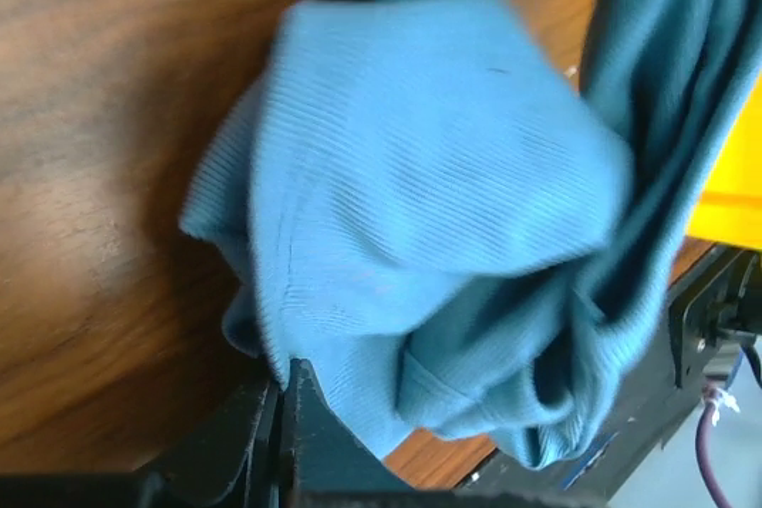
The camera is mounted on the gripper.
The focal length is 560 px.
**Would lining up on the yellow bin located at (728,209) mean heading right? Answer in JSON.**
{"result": true}

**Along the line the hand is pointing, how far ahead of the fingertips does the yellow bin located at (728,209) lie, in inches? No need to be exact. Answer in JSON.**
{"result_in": 6}

